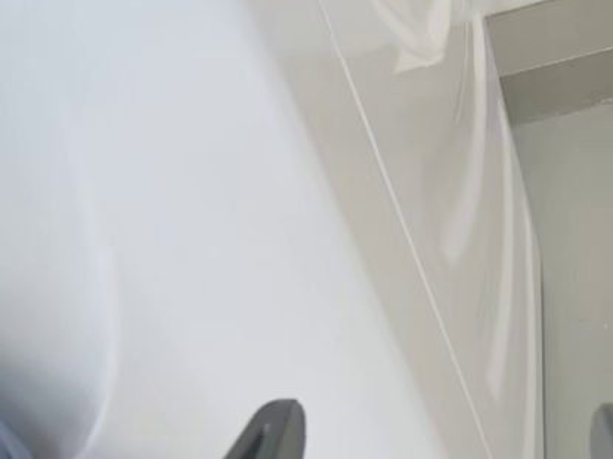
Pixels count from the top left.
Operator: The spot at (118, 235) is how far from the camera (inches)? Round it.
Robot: That's 9 inches.
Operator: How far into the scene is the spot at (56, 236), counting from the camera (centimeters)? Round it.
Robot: Close to 27 centimeters.
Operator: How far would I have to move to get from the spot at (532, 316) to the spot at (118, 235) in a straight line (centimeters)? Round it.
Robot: 39 centimeters
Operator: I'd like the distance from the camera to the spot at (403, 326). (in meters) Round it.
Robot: The camera is 0.25 meters from the spot at (403, 326).
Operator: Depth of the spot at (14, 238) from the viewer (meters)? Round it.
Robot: Approximately 0.28 meters.
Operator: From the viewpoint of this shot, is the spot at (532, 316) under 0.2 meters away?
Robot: No.
